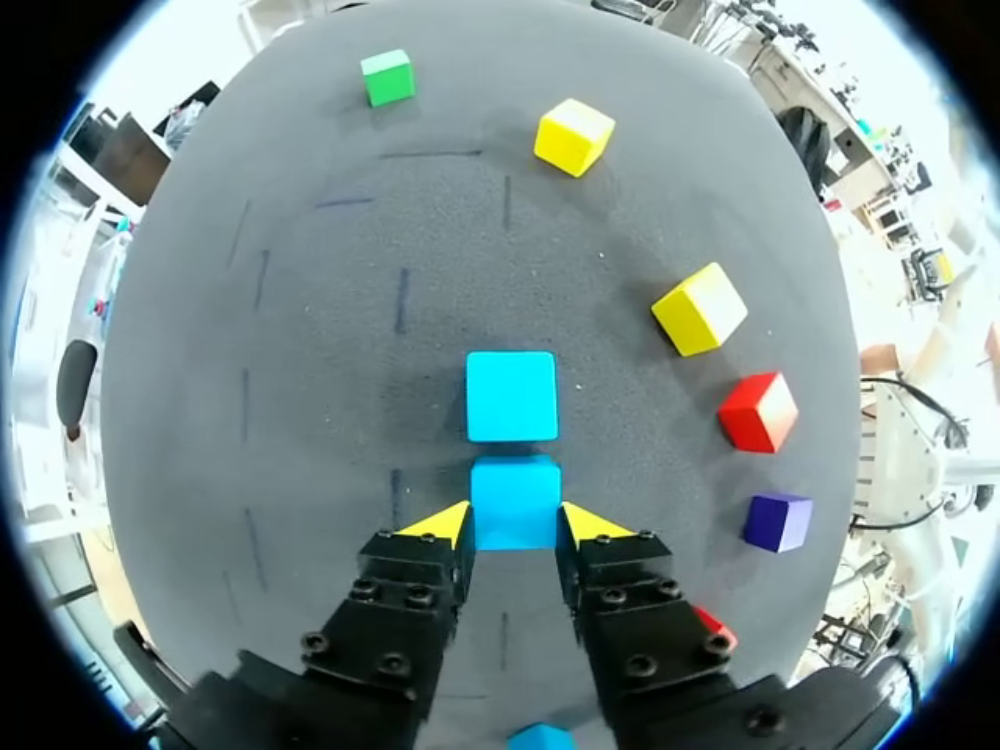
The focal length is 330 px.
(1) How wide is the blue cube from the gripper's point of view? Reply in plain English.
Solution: That'd be about 0.029 m.
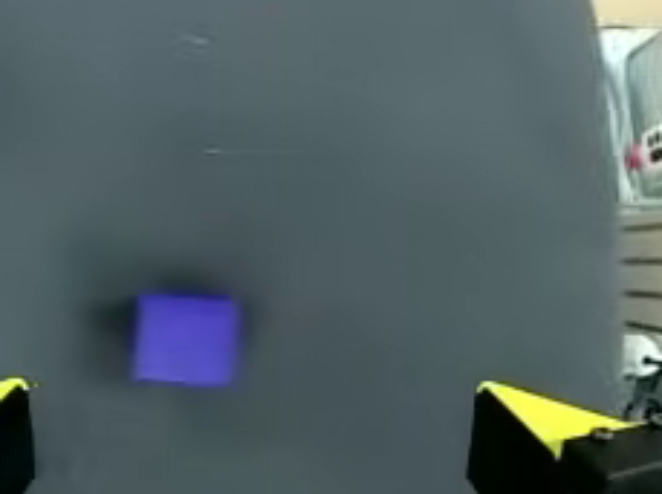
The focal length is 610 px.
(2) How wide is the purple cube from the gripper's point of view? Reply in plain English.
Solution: That'd be about 0.036 m.
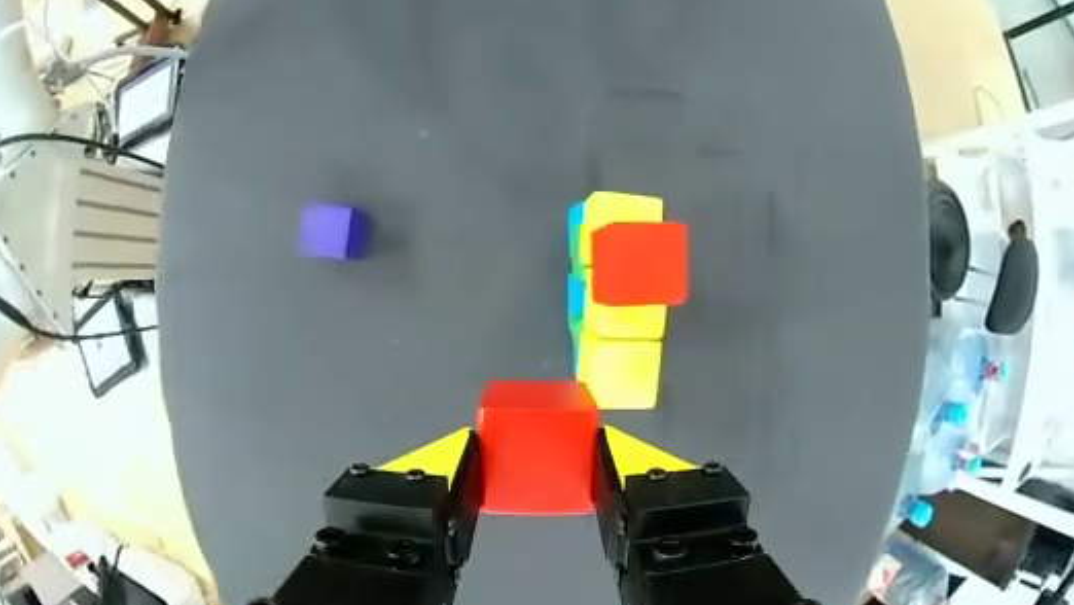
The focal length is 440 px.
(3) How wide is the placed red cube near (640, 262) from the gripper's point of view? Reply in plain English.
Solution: That'd be about 0.036 m.
